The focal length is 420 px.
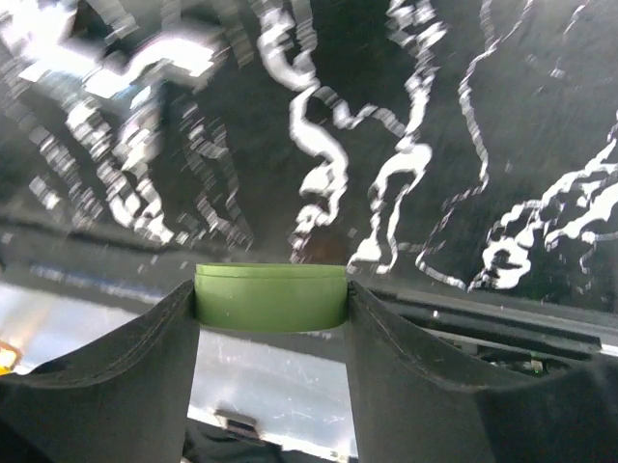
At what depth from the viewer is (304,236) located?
0.267m

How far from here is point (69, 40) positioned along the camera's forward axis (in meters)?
0.172

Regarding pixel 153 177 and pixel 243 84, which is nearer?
pixel 243 84

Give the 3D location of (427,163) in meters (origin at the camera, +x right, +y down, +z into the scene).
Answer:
(0.055, -0.032, 0.201)

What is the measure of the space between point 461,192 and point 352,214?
0.059 m

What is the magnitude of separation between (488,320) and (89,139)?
0.285 meters

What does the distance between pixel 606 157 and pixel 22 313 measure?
66.0cm

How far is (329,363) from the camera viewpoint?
41.4 centimetres

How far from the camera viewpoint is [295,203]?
24.4 cm

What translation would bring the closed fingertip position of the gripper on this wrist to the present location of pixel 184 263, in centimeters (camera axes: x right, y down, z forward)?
(-8.8, 0.6, 18.8)

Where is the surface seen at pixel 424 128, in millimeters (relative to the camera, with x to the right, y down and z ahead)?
(50, -45, 187)

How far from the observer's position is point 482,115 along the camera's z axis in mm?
177

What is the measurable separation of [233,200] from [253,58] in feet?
0.318

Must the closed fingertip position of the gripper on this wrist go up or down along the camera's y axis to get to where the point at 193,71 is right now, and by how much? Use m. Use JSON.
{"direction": "up", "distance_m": 0.085}

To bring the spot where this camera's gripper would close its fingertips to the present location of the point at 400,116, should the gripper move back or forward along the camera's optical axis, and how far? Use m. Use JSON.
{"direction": "forward", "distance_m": 0.037}

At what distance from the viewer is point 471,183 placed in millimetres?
205

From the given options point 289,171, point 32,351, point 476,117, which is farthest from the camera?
point 32,351

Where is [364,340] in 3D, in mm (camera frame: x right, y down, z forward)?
(15, 29, 113)

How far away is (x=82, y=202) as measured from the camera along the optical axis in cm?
29.8

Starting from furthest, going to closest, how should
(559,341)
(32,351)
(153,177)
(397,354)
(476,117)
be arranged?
1. (32,351)
2. (559,341)
3. (153,177)
4. (476,117)
5. (397,354)

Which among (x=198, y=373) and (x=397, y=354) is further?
(x=198, y=373)

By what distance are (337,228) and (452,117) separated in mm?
96

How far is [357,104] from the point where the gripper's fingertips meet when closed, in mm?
91

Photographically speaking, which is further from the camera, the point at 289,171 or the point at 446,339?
the point at 446,339

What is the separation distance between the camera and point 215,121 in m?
0.210

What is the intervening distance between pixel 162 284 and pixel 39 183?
13.3 centimetres

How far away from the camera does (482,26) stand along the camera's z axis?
0.150 metres
